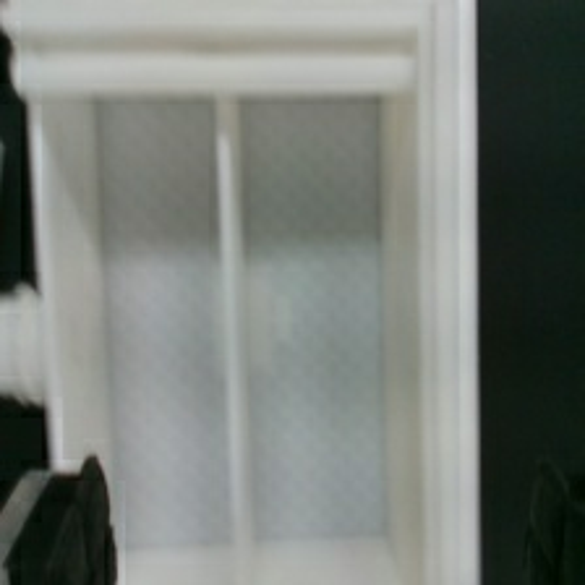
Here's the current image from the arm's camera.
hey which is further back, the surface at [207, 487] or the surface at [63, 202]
the surface at [207, 487]
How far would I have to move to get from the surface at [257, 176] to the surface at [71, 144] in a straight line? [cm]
roughly 7.5 cm
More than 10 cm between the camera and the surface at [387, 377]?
yes
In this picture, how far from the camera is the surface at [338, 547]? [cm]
roughly 19.2 cm
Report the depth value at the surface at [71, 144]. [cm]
roughly 16.6 cm
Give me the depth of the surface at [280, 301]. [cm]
roughly 18.6 cm
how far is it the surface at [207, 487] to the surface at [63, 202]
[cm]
roughly 9.1 cm
